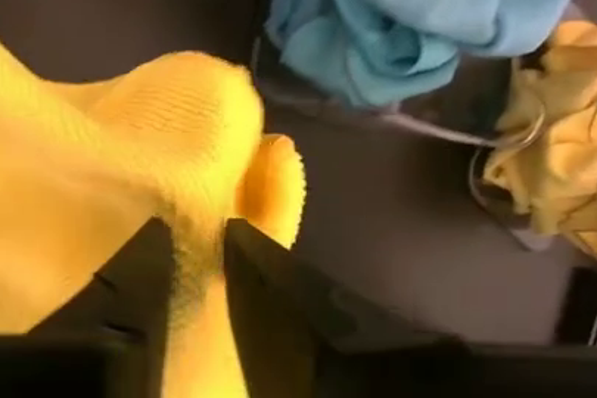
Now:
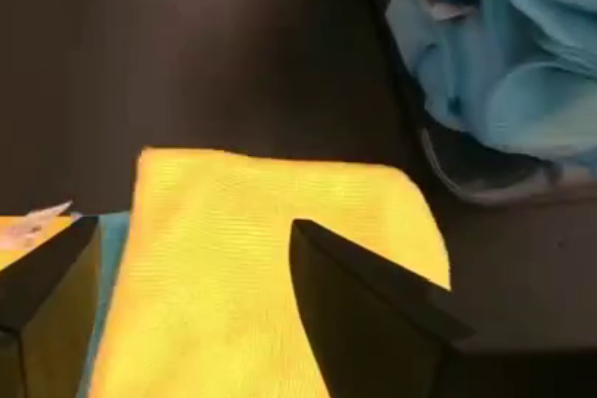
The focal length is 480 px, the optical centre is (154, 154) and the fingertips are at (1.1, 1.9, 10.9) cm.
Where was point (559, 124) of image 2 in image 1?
[324, 63]
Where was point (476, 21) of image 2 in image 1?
out of view
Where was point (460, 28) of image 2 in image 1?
out of view
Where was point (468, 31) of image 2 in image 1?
out of view
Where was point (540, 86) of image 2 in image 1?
[326, 35]
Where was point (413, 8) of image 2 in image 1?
out of view
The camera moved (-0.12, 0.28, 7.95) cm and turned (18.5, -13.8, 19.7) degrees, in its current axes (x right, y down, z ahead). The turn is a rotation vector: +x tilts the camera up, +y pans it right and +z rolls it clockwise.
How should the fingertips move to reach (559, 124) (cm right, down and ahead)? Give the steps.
Match in image 1: (324, 63)
Lens distortion: small
With the camera's turn undone = (324, 63) rotated by (-18.5, 13.8, -19.7) degrees = (441, 138)
Disparity in x = 441 - 559 = -118 px
Pixels from centre = 441 - 154 = 287 px
Depth = (focal length * move right - pixels from centre * move ahead) / disparity = (480 * (-0.12) - 287 * 7.95) / (-118) = (-57.6 - 2281.65) / (-118) = -2339.25 / (-118) = 19.8 cm
Right of the camera ≈ 16.9 cm
Down from the camera ≈ -1.3 cm
From the fingertips = (right, down, depth) - fingertips = (16.9, -1.3, 19.8) - (1.1, 1.9, 10.9) = (15.8, -3.2, 8.9) cm
Between the fingers? no
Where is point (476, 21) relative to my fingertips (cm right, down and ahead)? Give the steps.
Match in image 1: out of view, so can't triangulate
Depth ≈ 20.2 cm
Right of the camera ≈ 13.7 cm
Down from the camera ≈ -5.7 cm
From the fingertips = (right, down, depth) - fingertips = (13.7, -5.7, 20.2) - (1.1, 1.9, 10.9) = (12.6, -7.6, 9.3) cm
Between the fingers? no
